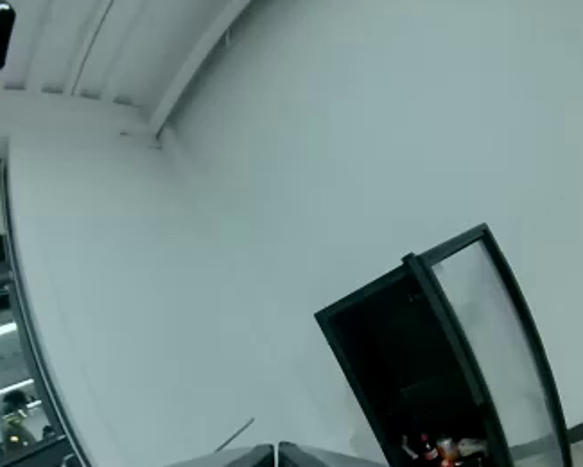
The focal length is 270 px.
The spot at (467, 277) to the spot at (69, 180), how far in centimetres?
189.3
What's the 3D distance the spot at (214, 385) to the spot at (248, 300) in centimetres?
52.1
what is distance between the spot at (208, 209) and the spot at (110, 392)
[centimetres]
114.5
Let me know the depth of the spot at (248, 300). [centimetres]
147.2
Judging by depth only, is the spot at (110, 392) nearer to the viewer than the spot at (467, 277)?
Yes
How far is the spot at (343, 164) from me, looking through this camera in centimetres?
125.0
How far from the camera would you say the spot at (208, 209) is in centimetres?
163.9
